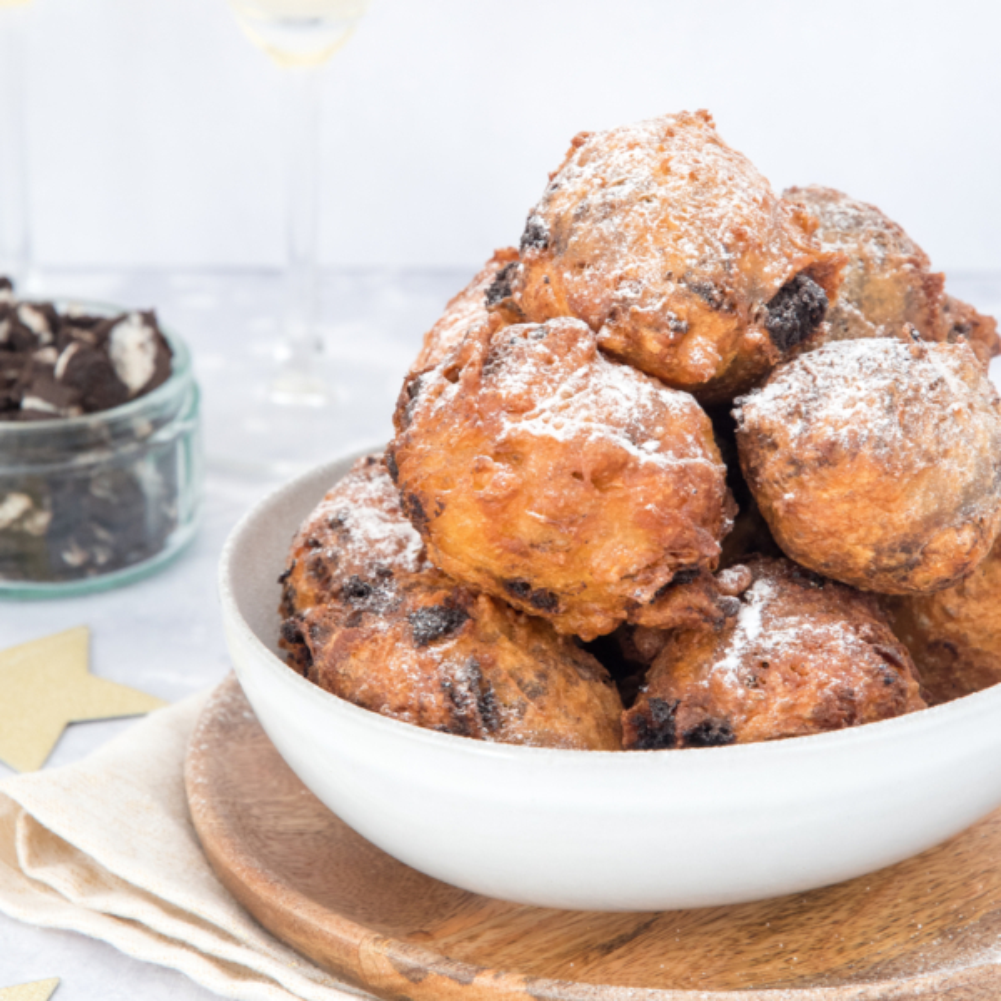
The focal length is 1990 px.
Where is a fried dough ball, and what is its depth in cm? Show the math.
Location: (561, 476)
Endpoints: (404, 382), (711, 566)
Size in the image = √((711 - 404)² + (566 - 382)²) = 358 px
Actual size ≈ 6.0 cm
Depth = focal length · actual size / size in the image = 1990 · 6.0 / 358 = 33.4 cm
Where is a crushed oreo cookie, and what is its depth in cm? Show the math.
Location: (794, 312)
Endpoints: (776, 346), (813, 281)
Size in the image = √((813 - 776)² + (346 - 281)²) = 75 px
Actual size ≈ 1.3 cm
Depth = focal length · actual size / size in the image = 1990 · 1.3 / 75 = 34.5 cm
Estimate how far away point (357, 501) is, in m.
0.387
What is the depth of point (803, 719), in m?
0.338
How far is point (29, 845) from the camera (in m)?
0.392
